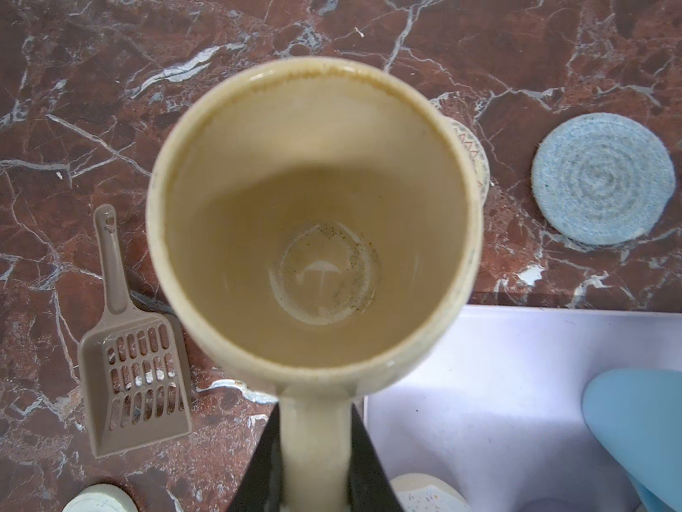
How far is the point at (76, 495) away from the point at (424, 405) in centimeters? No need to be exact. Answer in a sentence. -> From the point at (76, 495) to the point at (424, 405) it is 32 cm.
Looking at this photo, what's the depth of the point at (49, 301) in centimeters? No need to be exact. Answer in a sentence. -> In camera coordinates, the point at (49, 301) has a depth of 26 cm.
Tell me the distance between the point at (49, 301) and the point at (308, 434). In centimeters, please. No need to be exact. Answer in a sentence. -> The vector from the point at (49, 301) to the point at (308, 434) has a length of 33 cm.
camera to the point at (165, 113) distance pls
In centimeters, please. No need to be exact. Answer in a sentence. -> The distance from the camera to the point at (165, 113) is 27 cm.
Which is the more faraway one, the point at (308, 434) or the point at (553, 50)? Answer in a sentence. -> Checking the point at (308, 434) against the point at (553, 50), the farther from the camera turns out to be the point at (553, 50).
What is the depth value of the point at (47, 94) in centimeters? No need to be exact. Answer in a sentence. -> The distance between the lens and the point at (47, 94) is 27 cm.
